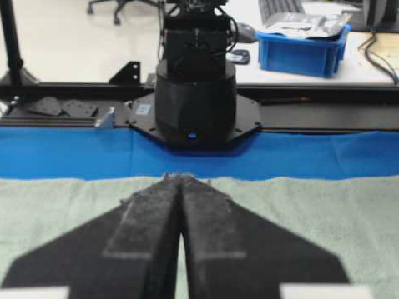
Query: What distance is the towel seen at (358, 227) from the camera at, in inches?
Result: about 20.3 in
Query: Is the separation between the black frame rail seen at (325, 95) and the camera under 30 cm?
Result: no
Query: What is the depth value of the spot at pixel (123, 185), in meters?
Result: about 0.573 m
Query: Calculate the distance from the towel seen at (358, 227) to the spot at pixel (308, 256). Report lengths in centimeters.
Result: about 44.9 cm
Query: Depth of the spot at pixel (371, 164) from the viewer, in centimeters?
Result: about 62.1 cm
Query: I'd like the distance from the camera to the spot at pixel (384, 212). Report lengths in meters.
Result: about 0.538 m
